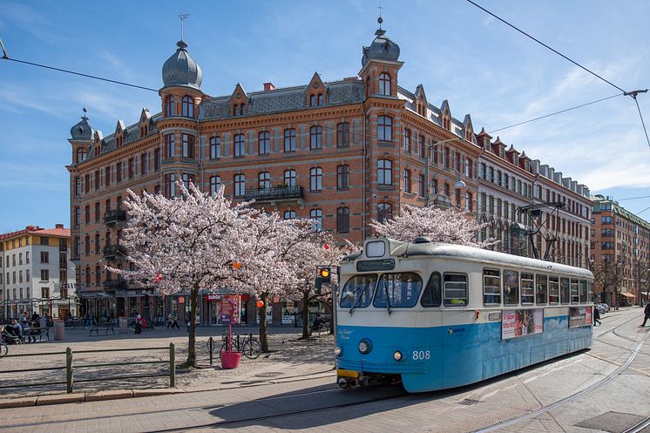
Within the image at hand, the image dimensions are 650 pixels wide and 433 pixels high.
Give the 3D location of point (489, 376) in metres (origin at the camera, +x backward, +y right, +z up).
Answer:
(-12.52, 3.56, -3.48)

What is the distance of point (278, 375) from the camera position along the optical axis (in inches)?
612

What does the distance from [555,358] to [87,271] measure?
4987 centimetres

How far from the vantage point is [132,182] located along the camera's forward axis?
50656 mm

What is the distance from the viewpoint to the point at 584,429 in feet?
28.9

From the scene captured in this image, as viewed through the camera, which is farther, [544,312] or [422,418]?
[544,312]

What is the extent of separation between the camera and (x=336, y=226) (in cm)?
4056

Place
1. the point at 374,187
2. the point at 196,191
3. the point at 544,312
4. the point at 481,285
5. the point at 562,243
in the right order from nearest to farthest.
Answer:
the point at 481,285 < the point at 544,312 < the point at 196,191 < the point at 374,187 < the point at 562,243

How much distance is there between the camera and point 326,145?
136ft

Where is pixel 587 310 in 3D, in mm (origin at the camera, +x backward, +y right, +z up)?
(-19656, 8949, -3206)

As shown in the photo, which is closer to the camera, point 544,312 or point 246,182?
point 544,312

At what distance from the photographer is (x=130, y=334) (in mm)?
37406

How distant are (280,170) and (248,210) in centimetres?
2200

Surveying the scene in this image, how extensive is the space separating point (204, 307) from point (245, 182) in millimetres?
10527

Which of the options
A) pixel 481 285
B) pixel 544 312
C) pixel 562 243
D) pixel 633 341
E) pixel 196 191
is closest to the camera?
pixel 481 285

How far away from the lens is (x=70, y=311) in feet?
240

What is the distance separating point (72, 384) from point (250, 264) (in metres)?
6.79

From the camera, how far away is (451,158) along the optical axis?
47094 millimetres

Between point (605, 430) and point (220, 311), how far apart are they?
37847 mm

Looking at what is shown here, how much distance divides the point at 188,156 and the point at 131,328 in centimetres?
1348

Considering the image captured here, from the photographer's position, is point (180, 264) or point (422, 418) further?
point (180, 264)

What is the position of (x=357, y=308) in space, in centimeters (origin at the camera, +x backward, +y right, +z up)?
(-1164, 66, -186)

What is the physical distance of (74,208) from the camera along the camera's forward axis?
61.0 m
